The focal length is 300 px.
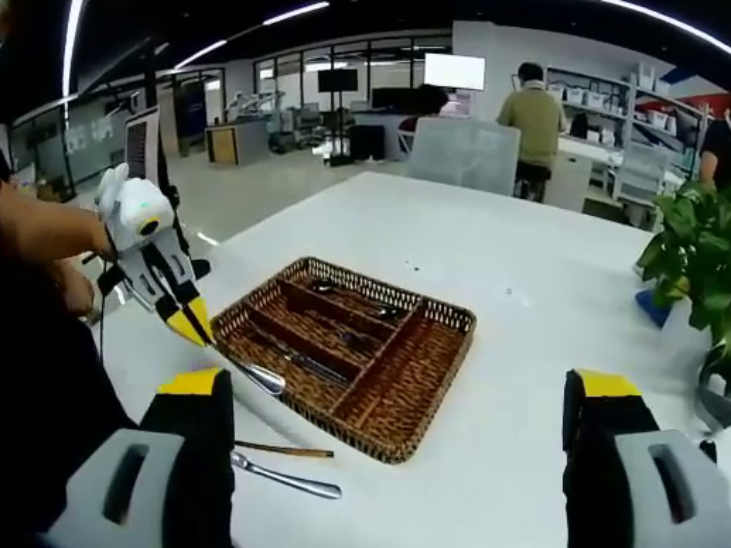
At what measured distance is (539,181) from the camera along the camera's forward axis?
194.0 centimetres

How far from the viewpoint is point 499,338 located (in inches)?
17.68

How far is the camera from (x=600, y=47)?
242.3cm

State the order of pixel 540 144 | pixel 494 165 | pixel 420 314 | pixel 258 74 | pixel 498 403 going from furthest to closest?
pixel 258 74, pixel 540 144, pixel 494 165, pixel 420 314, pixel 498 403

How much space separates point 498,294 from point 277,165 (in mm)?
4666

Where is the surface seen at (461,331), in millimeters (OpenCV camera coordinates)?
(153, 94, 457)

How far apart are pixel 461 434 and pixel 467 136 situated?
105.8 centimetres

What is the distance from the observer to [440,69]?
232.7 centimetres

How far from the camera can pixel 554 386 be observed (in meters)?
0.353

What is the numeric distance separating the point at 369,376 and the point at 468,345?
0.507ft

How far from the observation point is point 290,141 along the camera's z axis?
522.1cm

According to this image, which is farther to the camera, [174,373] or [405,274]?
[405,274]

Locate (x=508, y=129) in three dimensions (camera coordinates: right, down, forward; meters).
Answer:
(0.530, -0.539, 0.930)

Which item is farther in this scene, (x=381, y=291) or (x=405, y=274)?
(x=405, y=274)

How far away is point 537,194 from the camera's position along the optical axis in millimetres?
2092

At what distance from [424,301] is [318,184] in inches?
134.10

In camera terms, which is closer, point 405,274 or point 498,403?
point 498,403

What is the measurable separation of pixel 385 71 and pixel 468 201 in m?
5.332

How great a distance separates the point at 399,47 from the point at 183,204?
468.1 centimetres

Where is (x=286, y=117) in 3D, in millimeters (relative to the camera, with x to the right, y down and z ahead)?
(-1655, -3081, 5262)

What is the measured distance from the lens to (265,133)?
4.774 metres

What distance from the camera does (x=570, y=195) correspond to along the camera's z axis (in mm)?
2173

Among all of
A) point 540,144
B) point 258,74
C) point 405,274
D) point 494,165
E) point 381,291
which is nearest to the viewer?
point 381,291
